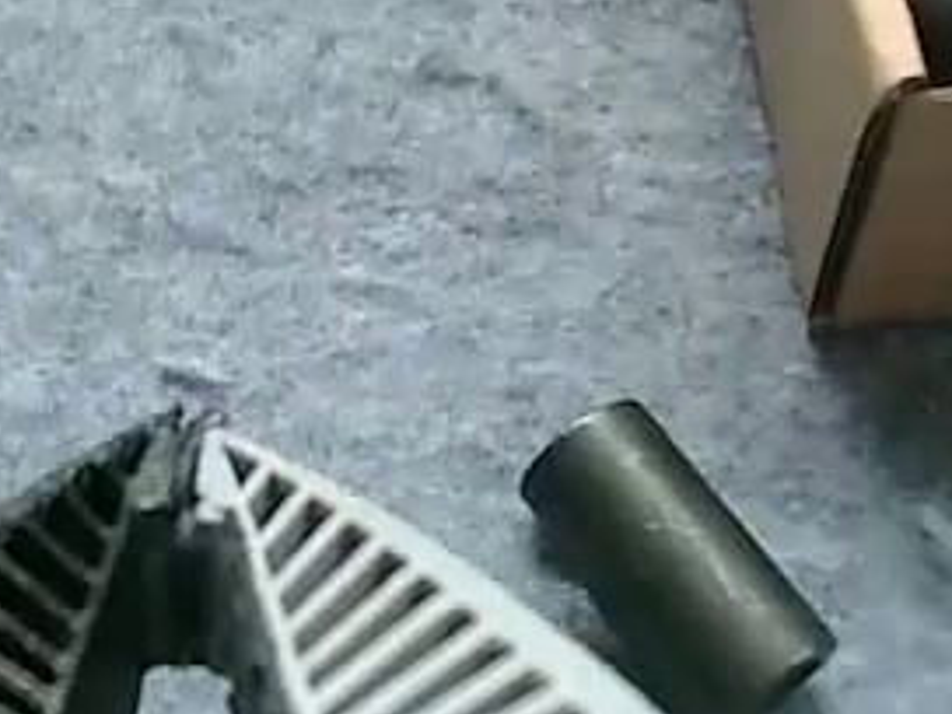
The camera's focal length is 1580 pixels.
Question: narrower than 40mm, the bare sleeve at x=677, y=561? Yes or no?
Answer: Yes

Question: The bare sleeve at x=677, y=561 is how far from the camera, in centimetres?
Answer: I'd estimate 16.8cm.

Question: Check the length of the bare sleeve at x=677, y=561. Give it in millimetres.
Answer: It measures roughly 35mm.

